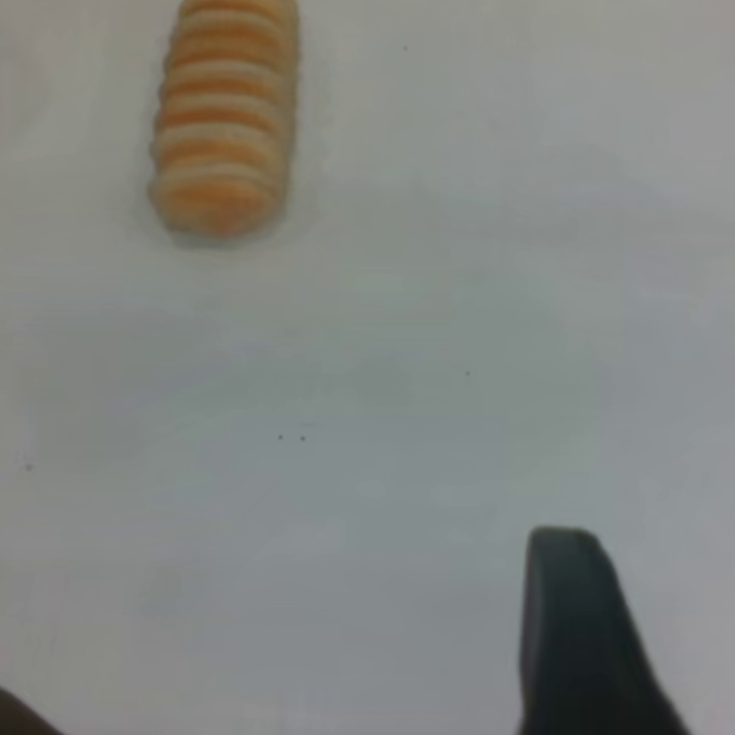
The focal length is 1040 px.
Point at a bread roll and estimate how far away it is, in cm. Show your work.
Location: (225, 101)
Edges: (160, 92), (296, 112)
Apparent size = √((296 − 160)² + (112 − 92)²) = 137 px
True size ≈ 6.4 cm
Distance from the camera = focal length × true size / apparent size = 1040 × 6.4 / 137 = 48.6 cm
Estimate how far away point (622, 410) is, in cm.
44.9
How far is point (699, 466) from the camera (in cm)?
43.8
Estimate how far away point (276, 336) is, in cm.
46.6
